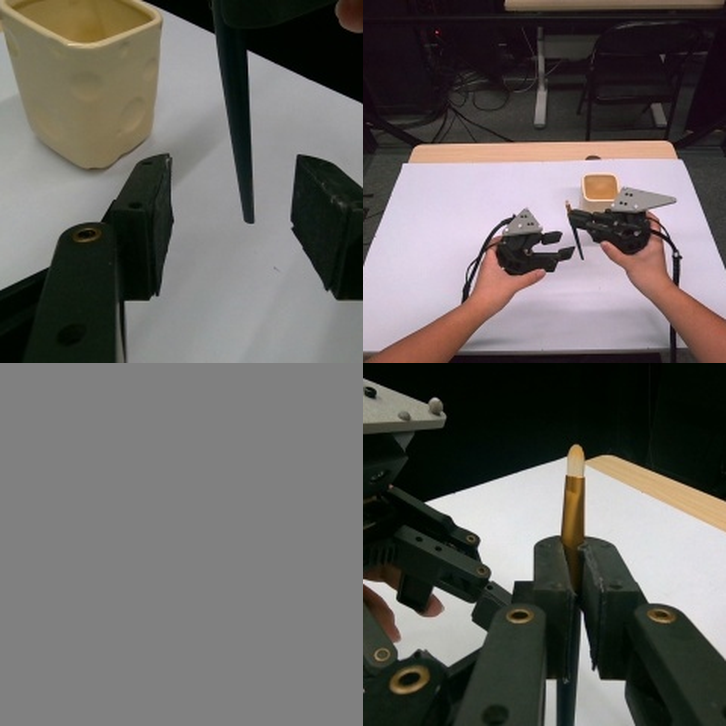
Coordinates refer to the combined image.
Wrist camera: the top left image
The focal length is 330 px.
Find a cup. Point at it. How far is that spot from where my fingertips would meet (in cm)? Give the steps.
Where the fingertips would meet: at (240, 187), depth ≈ 11.2 cm
Cup: at (84, 74), depth ≈ 19.4 cm
Ahead = object depth - fingertip depth = 19.4 - 11.2 = 8.2 cm
Right of the fingertips ≈ -8.6 cm
Down from the fingertips ≈ -6.5 cm
Straight-line distance = √(ahead² + right² + down²) = √(8.2² + (-8.6)² + (-6.5)²) = 13.5 cm
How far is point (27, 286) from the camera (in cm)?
7.0
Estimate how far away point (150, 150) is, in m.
0.29
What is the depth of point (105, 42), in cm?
18.9
